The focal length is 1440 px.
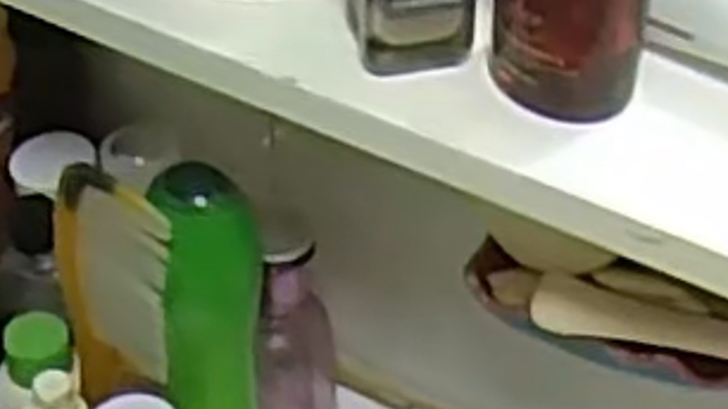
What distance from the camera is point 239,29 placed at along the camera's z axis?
0.436 metres

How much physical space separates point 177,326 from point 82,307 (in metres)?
0.042

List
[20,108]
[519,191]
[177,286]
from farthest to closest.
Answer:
[20,108] > [177,286] > [519,191]

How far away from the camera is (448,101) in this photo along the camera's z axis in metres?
0.424

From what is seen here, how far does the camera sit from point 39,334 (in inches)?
24.68

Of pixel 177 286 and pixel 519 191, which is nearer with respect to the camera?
pixel 519 191

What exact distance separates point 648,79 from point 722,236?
6.2 centimetres

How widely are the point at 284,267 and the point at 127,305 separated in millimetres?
79

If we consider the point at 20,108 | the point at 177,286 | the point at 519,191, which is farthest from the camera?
the point at 20,108

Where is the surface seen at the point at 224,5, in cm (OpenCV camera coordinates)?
(-4.2, -6.1, 44.3)

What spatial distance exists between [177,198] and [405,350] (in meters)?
0.209

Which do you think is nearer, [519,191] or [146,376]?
[519,191]

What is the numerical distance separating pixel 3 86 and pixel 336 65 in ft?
0.851

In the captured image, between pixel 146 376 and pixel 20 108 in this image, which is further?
pixel 20 108

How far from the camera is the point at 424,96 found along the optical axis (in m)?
0.426

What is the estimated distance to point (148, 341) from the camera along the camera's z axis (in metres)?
0.566

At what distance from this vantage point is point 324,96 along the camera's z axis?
0.423 m

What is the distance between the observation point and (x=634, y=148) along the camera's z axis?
40.7cm

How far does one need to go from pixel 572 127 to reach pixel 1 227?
0.328 metres

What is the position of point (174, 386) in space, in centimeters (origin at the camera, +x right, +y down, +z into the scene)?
(-7.4, 7.2, 57.6)

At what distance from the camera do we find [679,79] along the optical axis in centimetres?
42.5

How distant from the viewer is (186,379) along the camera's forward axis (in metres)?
0.577

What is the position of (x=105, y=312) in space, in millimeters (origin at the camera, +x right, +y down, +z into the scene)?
(-99, 42, 566)
